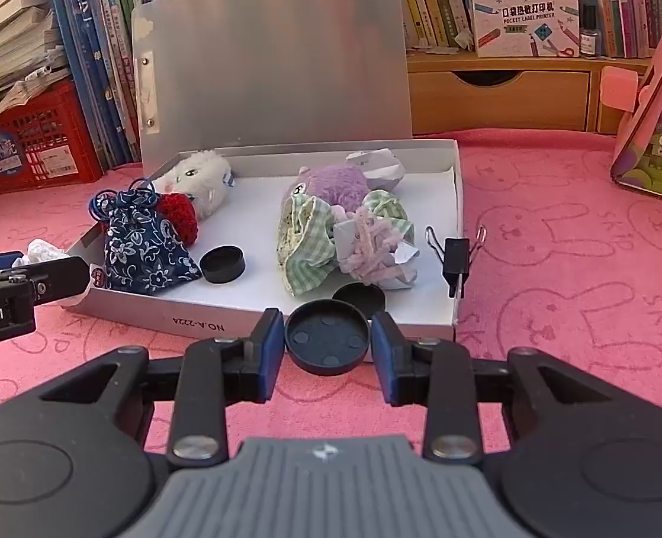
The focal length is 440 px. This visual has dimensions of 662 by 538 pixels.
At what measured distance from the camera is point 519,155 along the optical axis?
41.1 cm

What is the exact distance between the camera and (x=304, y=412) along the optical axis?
0.742ft

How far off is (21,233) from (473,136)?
0.53m

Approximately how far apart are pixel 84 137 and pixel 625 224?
61.1cm

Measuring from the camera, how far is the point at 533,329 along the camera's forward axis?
0.801 ft

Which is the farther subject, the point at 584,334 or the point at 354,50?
the point at 354,50

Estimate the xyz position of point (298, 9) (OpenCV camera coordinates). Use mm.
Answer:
(-33, -263, 393)

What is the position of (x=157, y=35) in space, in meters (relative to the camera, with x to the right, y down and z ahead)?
(-0.201, -0.263, 0.427)

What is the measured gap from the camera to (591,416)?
2.40 inches

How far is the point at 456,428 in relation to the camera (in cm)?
6.6

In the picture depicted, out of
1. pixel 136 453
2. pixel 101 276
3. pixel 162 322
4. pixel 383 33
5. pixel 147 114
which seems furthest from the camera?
pixel 147 114

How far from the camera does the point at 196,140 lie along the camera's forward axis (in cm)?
46.8

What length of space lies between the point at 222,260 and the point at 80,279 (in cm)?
14.8

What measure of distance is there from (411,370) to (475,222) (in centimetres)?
26.6

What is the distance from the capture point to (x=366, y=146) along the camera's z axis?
15.73 inches

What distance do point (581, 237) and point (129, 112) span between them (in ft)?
1.69

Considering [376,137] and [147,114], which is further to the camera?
[147,114]

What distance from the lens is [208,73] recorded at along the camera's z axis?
1.438ft

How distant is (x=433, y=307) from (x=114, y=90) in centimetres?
45.6

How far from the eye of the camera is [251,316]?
0.24 m

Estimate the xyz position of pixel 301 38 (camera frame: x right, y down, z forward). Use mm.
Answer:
(-30, -234, 406)

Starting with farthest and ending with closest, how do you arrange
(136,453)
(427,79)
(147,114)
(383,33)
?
(147,114) → (427,79) → (383,33) → (136,453)
